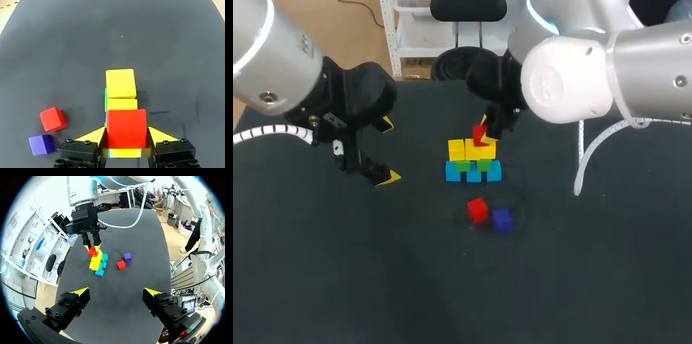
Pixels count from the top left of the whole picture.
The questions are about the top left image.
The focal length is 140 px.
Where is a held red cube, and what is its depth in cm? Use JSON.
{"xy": [126, 128], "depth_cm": 10.0}
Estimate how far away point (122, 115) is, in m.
0.104
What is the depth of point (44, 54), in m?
0.242
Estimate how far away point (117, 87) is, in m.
0.142
